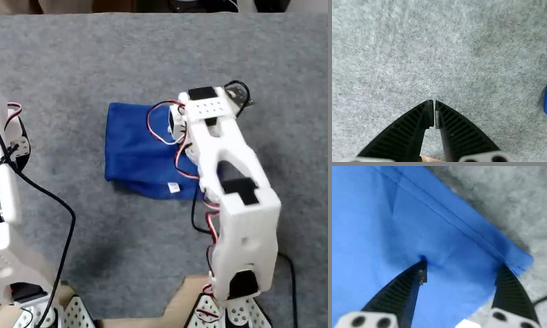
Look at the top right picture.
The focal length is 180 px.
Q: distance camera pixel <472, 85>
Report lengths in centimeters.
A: 20 centimeters
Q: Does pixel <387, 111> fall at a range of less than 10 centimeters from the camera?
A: No
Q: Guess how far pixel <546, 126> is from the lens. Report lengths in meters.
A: 0.23 meters
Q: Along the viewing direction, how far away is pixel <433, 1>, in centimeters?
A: 15 centimeters
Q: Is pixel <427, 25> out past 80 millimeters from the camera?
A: Yes
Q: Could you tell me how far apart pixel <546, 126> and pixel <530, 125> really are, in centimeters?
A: 2 centimeters
